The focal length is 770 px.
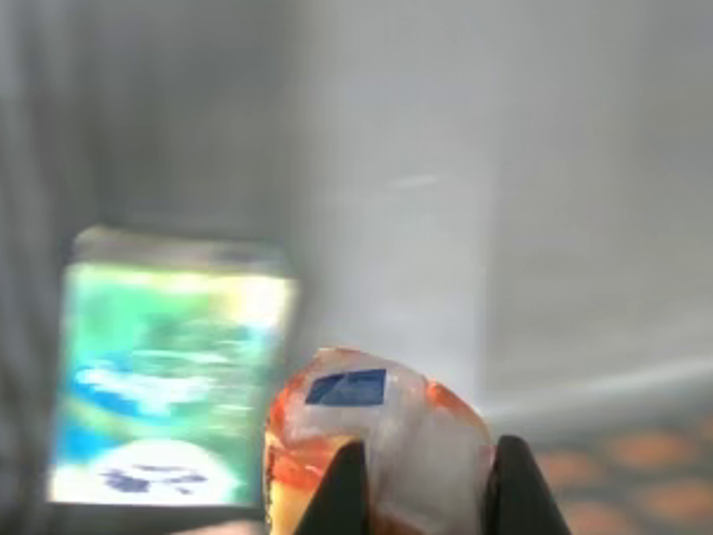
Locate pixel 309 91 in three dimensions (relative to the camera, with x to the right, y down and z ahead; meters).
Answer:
(-0.013, -0.048, 0.210)

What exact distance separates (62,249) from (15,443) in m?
0.063

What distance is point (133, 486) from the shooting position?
8.62 inches

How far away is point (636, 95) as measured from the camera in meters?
0.227

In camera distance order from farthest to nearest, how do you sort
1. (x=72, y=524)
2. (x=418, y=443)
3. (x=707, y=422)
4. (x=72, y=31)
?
(x=707, y=422) > (x=72, y=524) > (x=72, y=31) > (x=418, y=443)

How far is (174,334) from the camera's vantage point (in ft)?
0.664

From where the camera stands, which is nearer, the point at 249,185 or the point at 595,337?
the point at 249,185

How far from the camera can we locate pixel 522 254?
0.242 m

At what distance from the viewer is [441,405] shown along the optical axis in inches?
3.97

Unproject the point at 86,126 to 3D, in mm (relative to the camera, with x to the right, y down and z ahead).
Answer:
(-69, -37, 205)

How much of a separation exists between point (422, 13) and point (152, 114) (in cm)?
7.7

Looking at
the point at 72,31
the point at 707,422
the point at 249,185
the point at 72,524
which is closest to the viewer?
the point at 72,31

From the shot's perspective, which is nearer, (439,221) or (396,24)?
(396,24)

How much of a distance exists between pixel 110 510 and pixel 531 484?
19.1cm

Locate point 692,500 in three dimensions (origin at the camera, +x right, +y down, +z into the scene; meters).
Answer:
(0.106, 0.073, 0.236)

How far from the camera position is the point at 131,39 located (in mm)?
198

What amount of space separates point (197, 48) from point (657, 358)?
0.619 ft

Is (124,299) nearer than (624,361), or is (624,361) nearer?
(124,299)

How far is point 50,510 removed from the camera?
0.241m

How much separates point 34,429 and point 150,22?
0.406ft

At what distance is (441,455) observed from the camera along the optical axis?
9.3 cm

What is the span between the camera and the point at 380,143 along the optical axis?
0.720 feet

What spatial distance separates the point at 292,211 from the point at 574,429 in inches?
4.93
